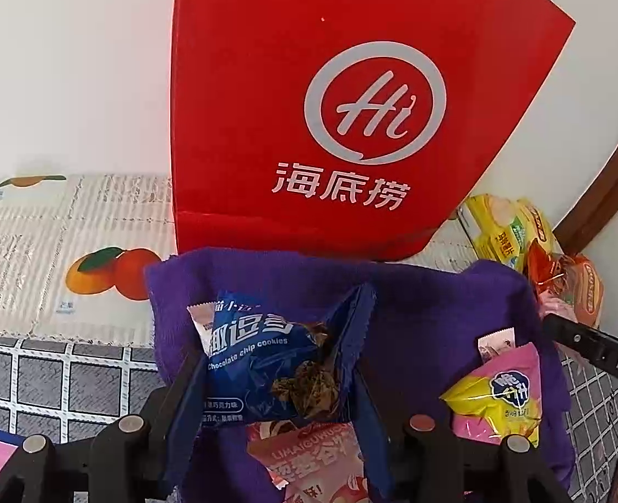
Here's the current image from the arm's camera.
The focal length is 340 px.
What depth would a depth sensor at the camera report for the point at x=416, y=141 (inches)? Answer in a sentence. In camera coordinates, the point at x=416, y=141 has a depth of 7.8 in.
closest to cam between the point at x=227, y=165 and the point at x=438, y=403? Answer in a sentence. Of the point at x=227, y=165 and the point at x=438, y=403, the lower depth value goes to the point at x=227, y=165.
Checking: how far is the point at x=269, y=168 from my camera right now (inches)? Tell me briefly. The point at x=269, y=168 sits 8.1 in from the camera.
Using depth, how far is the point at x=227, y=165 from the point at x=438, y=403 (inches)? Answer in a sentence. In the real scene, the point at x=227, y=165 and the point at x=438, y=403 are separated by 9.2 in, point to point.
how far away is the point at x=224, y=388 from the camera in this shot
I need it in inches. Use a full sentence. The camera's distance to the point at x=224, y=388 comes out to 3.9 in.
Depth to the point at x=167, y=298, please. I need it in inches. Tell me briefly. The depth of the point at x=167, y=298 is 7.8 in.
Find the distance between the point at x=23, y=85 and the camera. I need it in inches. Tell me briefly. The point at x=23, y=85 sits 7.6 in from the camera.
